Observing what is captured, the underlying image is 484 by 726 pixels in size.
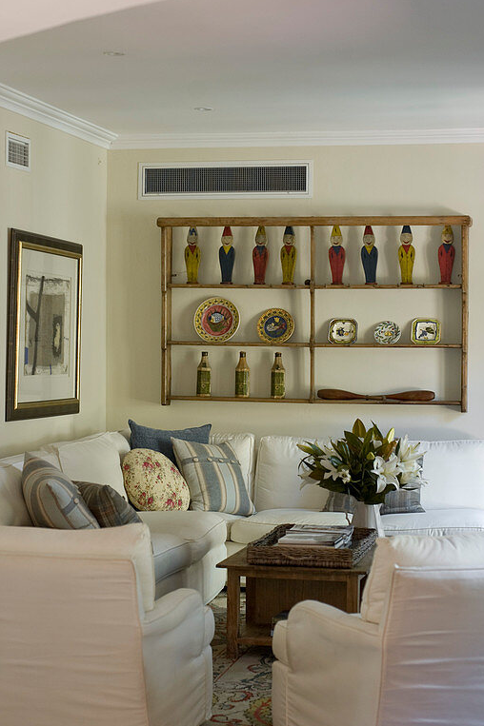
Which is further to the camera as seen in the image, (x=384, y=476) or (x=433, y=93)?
(x=433, y=93)

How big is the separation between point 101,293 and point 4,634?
13.0 feet

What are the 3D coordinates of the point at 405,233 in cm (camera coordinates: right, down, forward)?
(103, -82, 651)

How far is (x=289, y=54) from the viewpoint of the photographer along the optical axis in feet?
15.9

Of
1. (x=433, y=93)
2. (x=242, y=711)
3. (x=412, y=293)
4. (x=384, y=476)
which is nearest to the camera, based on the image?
(x=242, y=711)

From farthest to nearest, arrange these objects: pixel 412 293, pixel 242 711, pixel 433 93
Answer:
1. pixel 412 293
2. pixel 433 93
3. pixel 242 711

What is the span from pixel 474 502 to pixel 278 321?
66.6 inches

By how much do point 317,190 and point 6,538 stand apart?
13.4 ft

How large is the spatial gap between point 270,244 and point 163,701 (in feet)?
13.1

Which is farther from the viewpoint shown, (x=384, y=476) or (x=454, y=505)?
(x=454, y=505)

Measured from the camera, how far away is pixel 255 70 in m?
5.17

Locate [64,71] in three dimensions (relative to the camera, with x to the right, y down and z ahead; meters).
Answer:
(-0.90, -1.47, 5.12)

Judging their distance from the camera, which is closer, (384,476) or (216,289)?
(384,476)

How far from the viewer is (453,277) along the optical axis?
6637 millimetres

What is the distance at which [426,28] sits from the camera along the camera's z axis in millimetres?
4408

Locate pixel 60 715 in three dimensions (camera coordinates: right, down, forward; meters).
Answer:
(-0.56, 1.09, 3.23)

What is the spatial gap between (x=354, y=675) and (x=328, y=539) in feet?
4.76

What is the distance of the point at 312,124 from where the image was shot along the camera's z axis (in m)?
6.51

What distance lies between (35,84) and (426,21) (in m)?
2.15

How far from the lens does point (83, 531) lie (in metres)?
3.18

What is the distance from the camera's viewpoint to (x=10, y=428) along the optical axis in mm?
5563

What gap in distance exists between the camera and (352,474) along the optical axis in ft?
15.4

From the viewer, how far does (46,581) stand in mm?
3153
